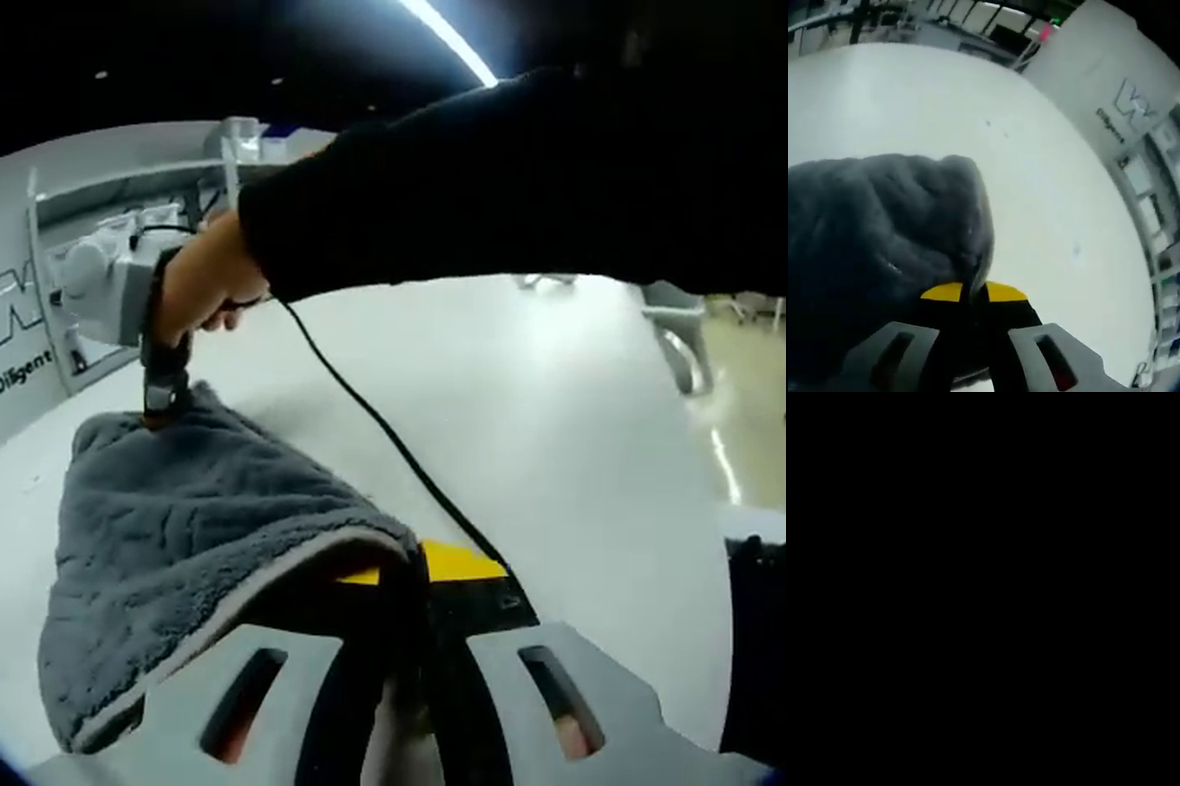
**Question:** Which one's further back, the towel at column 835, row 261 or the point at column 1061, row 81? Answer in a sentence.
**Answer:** Of the towel at column 835, row 261 and the point at column 1061, row 81, the one with the larger depth is the point at column 1061, row 81.

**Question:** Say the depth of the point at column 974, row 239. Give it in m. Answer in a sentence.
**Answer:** Relative to the camera, the point at column 974, row 239 sits at a depth of 0.100 m.

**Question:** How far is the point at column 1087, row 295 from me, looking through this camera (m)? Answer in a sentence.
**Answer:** The point at column 1087, row 295 lies at roughly 0.182 m from the camera.

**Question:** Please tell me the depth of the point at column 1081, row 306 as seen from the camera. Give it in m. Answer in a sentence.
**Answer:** The range from the camera to the point at column 1081, row 306 is 0.167 m.

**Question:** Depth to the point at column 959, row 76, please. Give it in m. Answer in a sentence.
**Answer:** The depth of the point at column 959, row 76 is 0.324 m.

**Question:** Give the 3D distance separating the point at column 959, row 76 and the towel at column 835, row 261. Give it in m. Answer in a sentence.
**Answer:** The distance separating the point at column 959, row 76 and the towel at column 835, row 261 is roughly 0.406 m.

